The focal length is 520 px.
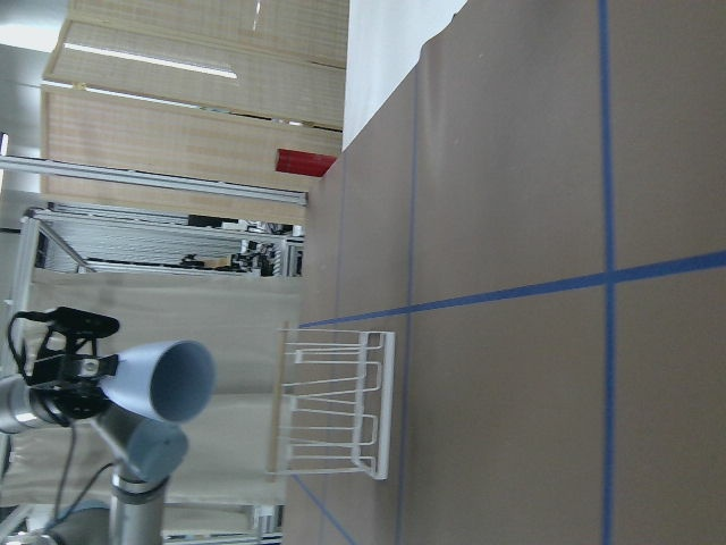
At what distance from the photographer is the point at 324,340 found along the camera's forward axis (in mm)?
1250

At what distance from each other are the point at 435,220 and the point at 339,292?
18.64 inches

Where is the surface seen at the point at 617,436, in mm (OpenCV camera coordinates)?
(196, 128, 403)

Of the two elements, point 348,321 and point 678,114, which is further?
point 348,321

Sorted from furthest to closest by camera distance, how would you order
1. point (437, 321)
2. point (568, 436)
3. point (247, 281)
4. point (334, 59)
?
point (334, 59)
point (247, 281)
point (437, 321)
point (568, 436)

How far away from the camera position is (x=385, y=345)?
877 mm

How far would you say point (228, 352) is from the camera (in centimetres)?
203.5

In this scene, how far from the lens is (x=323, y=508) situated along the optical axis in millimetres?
1116

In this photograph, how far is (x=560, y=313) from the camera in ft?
1.565

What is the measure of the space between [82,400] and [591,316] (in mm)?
623

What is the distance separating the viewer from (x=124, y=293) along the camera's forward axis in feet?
6.395

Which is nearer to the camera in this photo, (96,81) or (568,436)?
(568,436)

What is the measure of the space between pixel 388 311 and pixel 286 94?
4.781 ft

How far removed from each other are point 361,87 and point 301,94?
664 mm

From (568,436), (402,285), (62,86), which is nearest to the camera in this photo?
(568,436)

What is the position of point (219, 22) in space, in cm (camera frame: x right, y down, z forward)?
(-58.4, -101.0, 212.3)

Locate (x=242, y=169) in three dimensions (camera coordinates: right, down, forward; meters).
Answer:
(-0.456, -0.381, 1.972)

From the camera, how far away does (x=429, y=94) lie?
2.618 ft

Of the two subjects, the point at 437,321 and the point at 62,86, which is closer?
the point at 437,321

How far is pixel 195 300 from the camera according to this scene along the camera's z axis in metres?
2.012

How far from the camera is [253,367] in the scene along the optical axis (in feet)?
6.759

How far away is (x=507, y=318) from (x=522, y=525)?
201mm

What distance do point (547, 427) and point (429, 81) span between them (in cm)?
54.4
